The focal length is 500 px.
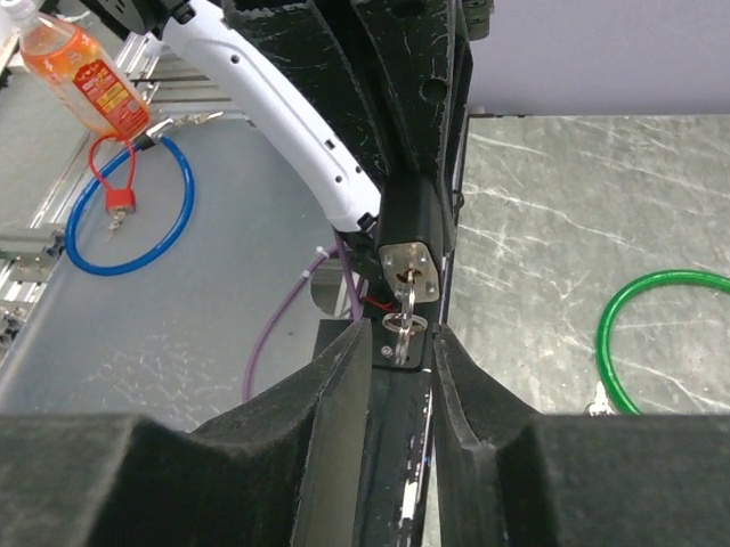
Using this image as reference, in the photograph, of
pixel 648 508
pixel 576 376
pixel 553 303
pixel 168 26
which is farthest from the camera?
pixel 553 303

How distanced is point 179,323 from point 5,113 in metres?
2.452

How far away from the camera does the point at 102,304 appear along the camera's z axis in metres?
0.629

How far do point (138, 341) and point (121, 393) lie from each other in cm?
6.0

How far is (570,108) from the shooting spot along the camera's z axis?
632 mm

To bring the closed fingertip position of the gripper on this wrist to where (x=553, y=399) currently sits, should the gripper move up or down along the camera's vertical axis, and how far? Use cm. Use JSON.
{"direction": "down", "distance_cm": 10.0}

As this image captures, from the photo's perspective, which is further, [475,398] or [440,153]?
[440,153]

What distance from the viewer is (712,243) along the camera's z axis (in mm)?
482

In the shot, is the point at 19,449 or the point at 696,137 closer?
the point at 19,449

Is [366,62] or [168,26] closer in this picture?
[366,62]

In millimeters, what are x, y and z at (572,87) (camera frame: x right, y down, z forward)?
(266, -240, 608)

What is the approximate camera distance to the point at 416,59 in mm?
127

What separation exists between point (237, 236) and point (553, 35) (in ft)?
1.480

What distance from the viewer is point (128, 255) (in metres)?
0.655

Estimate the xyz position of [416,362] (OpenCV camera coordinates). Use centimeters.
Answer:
(5.3, 8.9, 49.2)

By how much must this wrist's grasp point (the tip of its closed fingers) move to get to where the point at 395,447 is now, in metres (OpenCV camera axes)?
(0.018, 0.144, 0.313)

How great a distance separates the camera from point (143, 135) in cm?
75.0

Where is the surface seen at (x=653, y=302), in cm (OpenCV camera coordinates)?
(29.0, 2.9, 46.8)

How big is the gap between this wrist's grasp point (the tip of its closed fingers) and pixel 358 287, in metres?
0.396

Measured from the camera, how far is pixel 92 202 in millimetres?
722

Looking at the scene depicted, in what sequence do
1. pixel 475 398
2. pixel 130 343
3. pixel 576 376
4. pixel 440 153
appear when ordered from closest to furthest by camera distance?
1. pixel 475 398
2. pixel 440 153
3. pixel 576 376
4. pixel 130 343

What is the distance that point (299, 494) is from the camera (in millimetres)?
66

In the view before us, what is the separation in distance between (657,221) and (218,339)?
1.640 ft

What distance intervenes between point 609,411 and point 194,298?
0.462 meters

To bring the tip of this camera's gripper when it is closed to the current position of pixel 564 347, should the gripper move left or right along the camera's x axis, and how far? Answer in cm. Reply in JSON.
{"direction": "right", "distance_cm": 18.5}

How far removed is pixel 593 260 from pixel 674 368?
0.135 meters

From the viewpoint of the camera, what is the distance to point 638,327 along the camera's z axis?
460 millimetres
